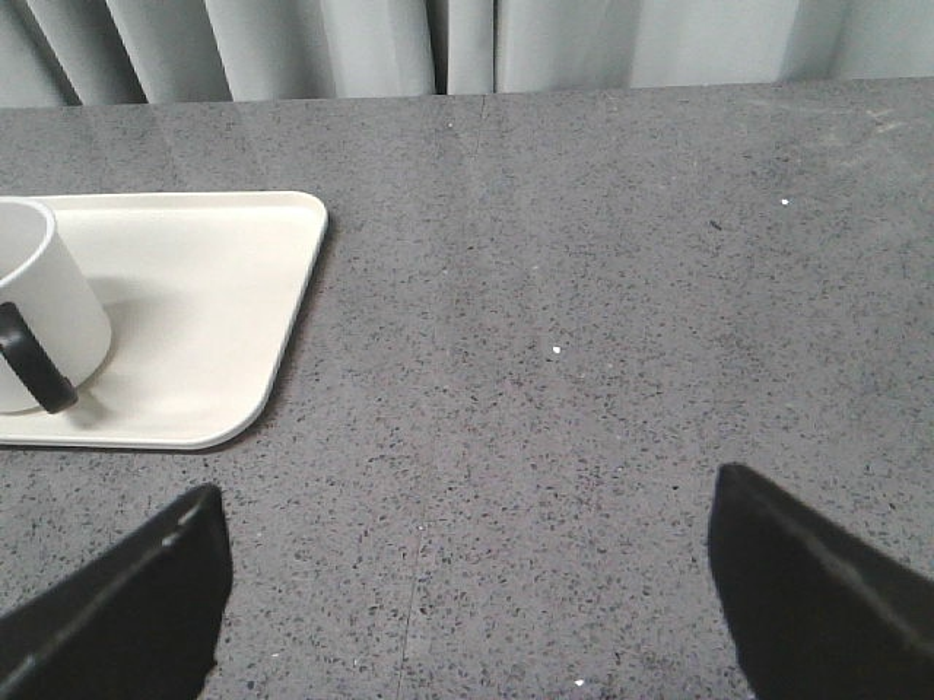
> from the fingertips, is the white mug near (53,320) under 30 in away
yep
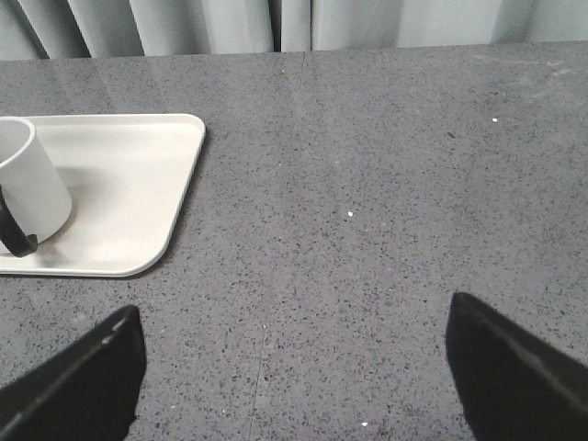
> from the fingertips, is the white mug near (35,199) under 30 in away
yep
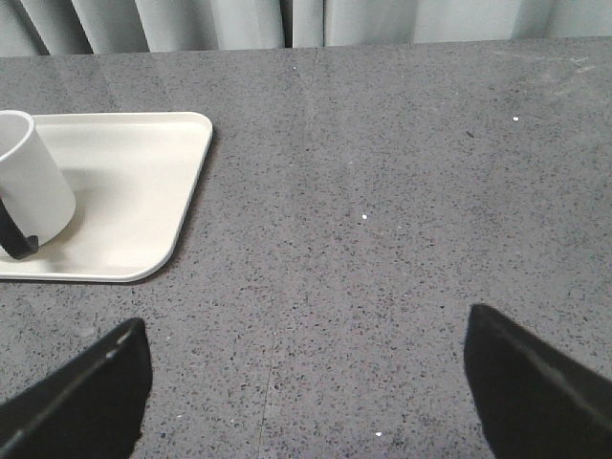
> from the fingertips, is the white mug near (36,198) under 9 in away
nope
